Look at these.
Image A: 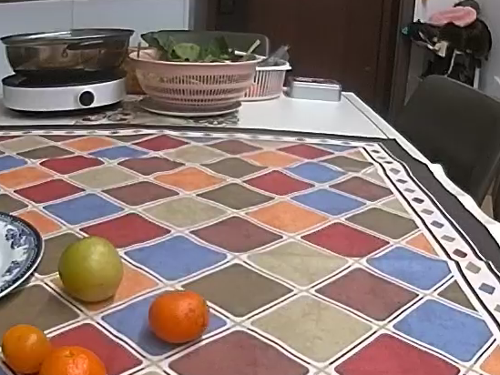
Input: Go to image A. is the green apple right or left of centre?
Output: left
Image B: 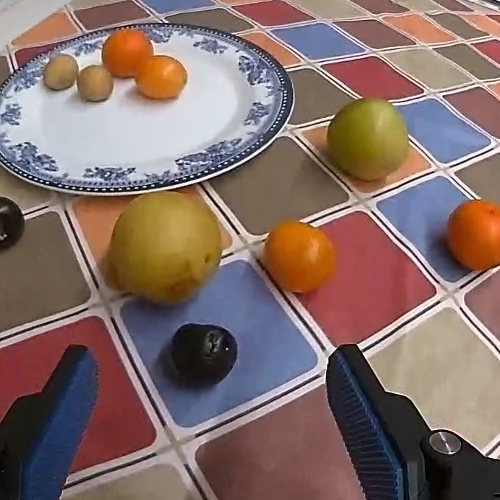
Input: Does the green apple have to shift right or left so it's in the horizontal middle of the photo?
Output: left
